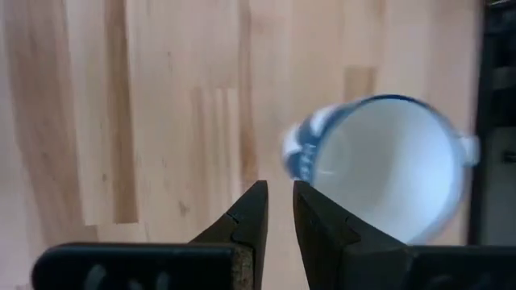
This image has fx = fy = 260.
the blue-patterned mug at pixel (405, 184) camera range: 0.138 metres
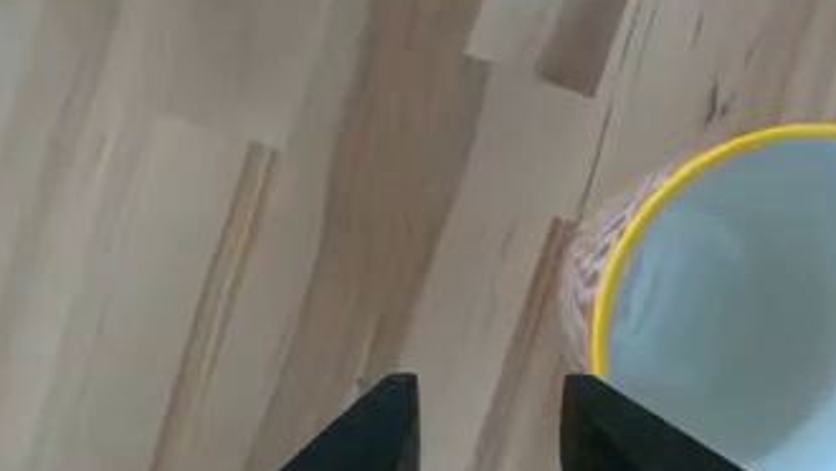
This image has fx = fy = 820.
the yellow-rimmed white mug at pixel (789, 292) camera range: 0.266 metres
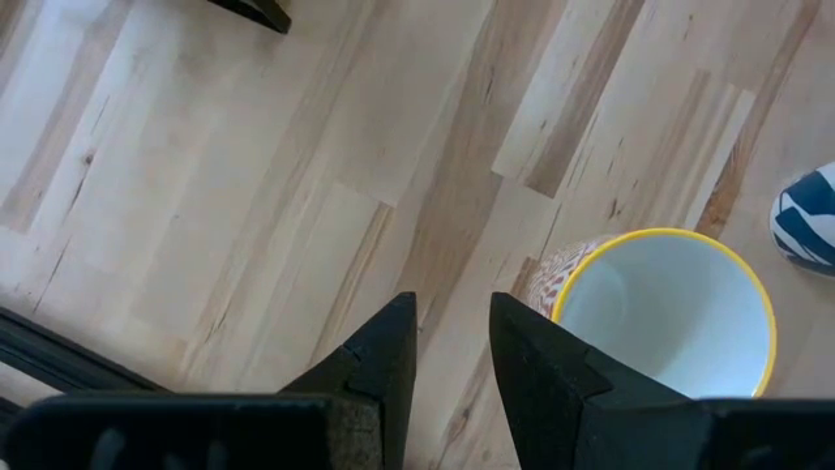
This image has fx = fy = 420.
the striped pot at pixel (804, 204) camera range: 0.232 metres
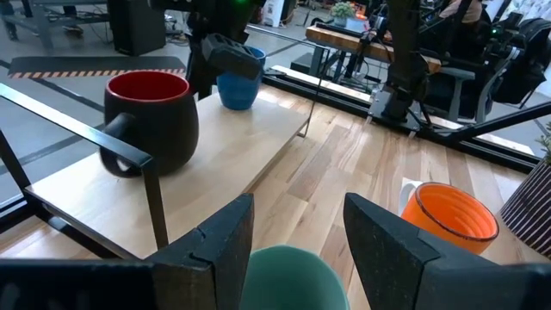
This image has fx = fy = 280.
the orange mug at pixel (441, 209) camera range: 0.340 metres
